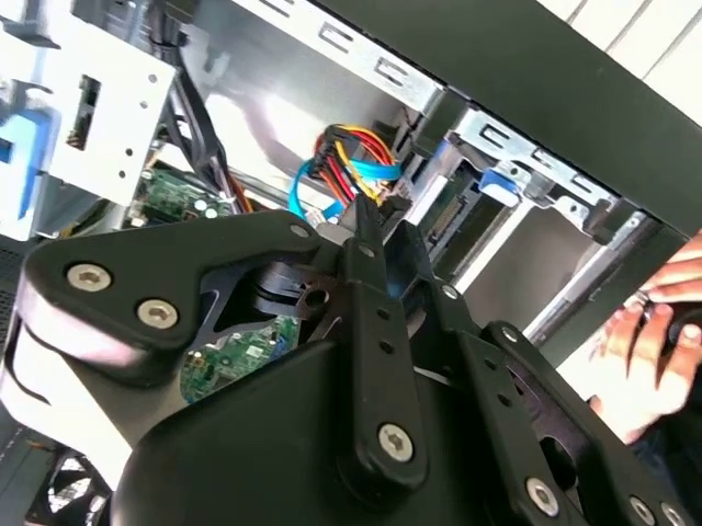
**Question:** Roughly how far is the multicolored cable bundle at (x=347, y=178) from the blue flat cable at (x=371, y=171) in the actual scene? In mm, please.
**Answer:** 47

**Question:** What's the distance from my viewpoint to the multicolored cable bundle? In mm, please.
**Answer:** 178

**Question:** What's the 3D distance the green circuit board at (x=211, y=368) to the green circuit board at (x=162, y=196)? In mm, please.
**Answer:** 178

